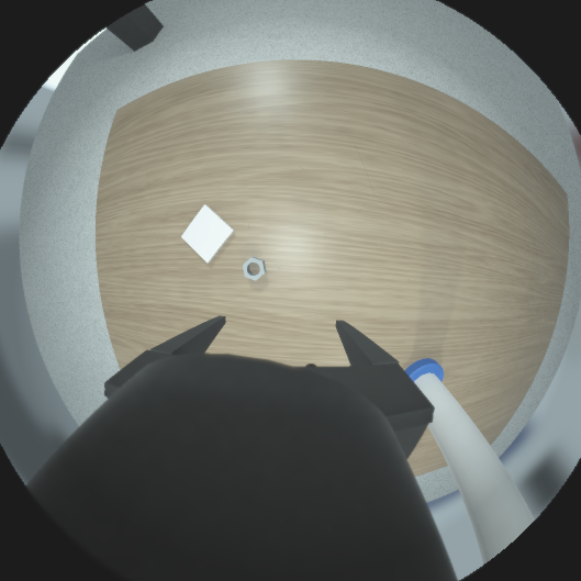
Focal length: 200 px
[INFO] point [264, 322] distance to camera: 0.28m
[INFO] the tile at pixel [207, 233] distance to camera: 0.25m
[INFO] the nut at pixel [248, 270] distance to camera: 0.25m
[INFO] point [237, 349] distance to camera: 0.29m
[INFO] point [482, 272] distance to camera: 0.23m
